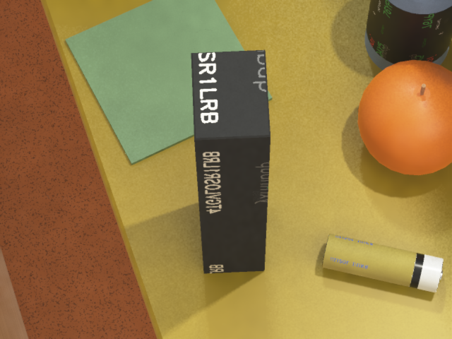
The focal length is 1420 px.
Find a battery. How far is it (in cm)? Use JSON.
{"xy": [383, 263], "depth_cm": 84.5}
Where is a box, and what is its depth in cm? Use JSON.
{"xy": [232, 157], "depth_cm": 70.9}
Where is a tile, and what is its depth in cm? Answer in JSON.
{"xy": [150, 69], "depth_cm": 91.9}
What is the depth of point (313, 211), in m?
0.881
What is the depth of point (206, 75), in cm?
70.2
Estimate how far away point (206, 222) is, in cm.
78.7
